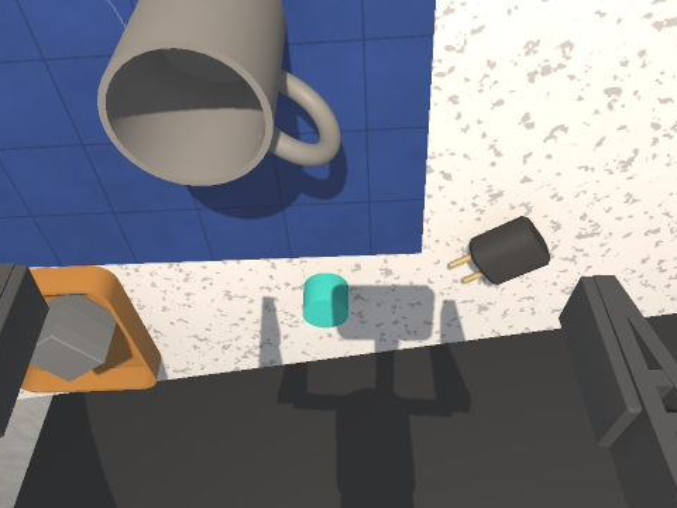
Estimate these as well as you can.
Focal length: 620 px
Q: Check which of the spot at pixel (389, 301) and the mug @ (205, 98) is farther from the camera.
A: spot at pixel (389, 301)
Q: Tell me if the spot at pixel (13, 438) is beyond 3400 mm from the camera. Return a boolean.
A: false
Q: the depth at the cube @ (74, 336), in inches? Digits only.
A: 16.7
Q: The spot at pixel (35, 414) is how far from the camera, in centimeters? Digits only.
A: 211.3
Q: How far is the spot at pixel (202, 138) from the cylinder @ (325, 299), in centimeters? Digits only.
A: 16.5
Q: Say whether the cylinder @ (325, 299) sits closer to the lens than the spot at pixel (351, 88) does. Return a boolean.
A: false
